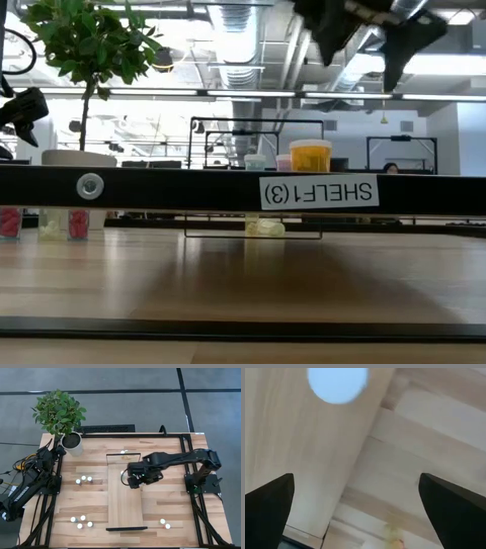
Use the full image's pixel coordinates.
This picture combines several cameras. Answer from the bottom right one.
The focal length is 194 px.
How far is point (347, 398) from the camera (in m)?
0.148
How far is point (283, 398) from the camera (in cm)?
22.8
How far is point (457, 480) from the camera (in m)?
0.279
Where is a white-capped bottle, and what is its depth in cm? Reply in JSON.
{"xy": [337, 371], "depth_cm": 14.4}
